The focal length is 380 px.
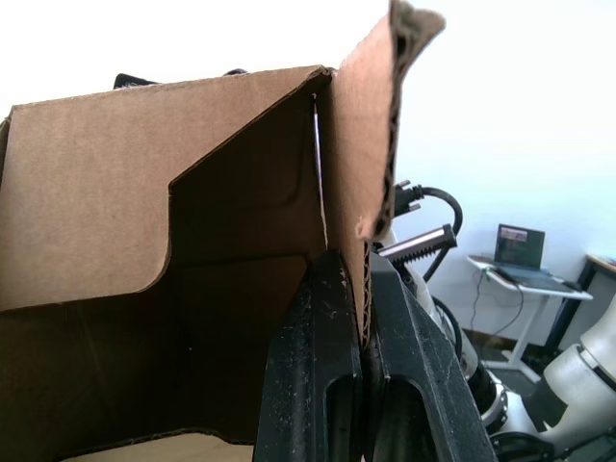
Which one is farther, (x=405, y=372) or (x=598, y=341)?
(x=598, y=341)

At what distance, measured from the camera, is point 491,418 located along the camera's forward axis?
339 mm

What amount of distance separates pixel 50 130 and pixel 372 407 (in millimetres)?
82

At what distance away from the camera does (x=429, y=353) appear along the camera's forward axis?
2.58 inches

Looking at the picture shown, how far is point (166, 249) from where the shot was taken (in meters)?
0.075

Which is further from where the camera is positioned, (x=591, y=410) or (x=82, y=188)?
(x=591, y=410)

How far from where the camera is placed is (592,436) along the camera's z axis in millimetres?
324

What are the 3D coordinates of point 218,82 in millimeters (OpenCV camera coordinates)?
(-18, -29, 74)

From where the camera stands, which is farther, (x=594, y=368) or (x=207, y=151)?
(x=594, y=368)

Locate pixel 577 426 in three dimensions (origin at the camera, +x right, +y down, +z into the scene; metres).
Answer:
(0.234, 0.171, 0.327)

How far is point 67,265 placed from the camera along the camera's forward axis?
0.077 metres

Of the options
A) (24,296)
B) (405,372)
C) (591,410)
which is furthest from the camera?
(591,410)

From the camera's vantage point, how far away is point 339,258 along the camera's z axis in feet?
0.272

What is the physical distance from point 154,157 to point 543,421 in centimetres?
41.2

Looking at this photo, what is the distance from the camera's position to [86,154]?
7.5 cm

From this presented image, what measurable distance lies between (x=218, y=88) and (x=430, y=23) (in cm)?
4.0

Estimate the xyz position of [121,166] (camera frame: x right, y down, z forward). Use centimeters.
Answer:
(-3.7, -1.3, 7.4)

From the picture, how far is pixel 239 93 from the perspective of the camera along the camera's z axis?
0.073 m

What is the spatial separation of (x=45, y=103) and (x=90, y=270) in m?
0.037

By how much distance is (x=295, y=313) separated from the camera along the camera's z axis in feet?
0.232

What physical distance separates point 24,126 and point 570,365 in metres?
0.424

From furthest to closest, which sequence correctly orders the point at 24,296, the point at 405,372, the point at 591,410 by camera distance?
the point at 591,410 > the point at 24,296 > the point at 405,372
